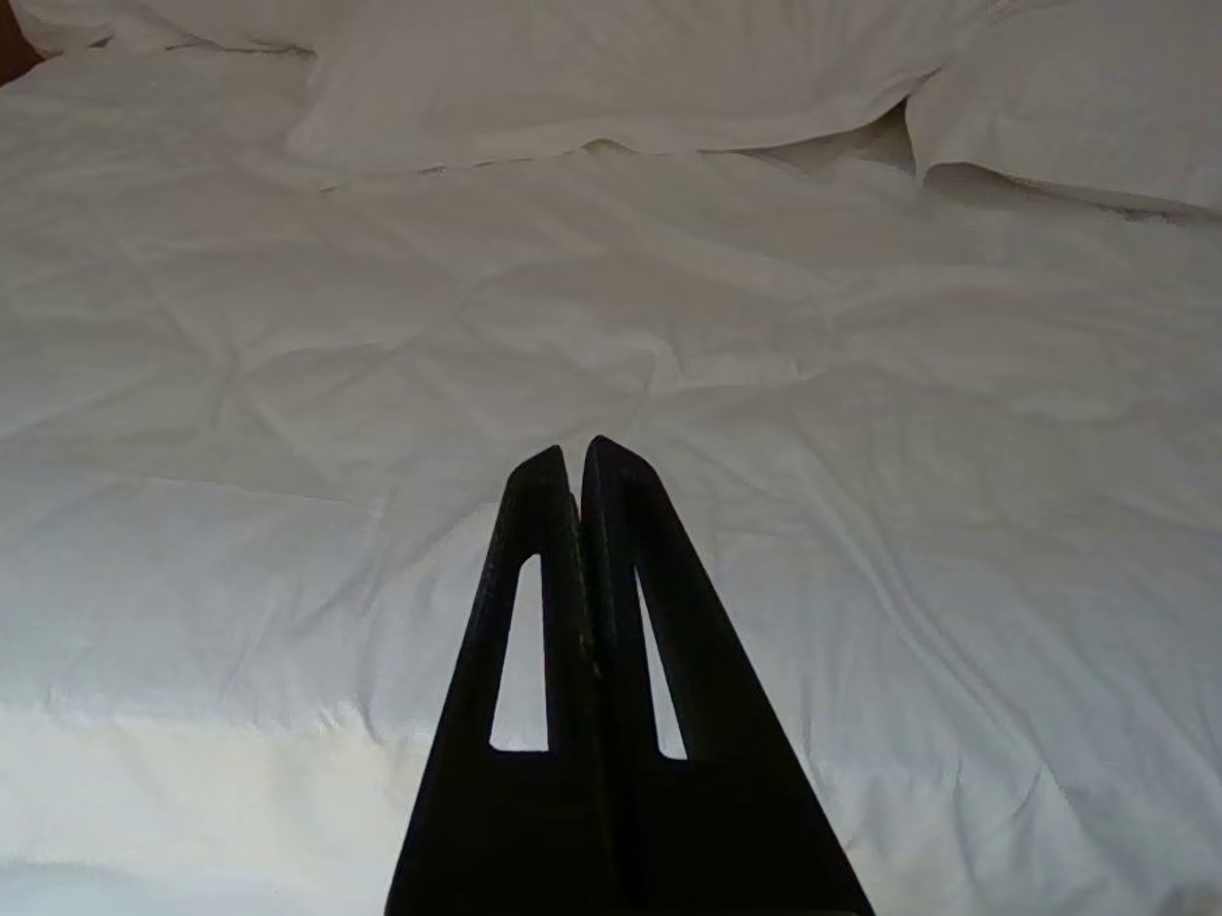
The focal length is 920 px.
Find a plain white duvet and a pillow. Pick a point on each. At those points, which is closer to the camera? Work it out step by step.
Plain white duvet: at (63, 451), depth ~ 61.4 cm
Pillow: at (460, 81), depth ~ 91.0 cm
Compare the depths: 61.4 < 91.0
Closer to the camera: plain white duvet
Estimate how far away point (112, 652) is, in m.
0.514
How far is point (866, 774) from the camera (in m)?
0.467
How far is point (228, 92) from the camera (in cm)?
106.9
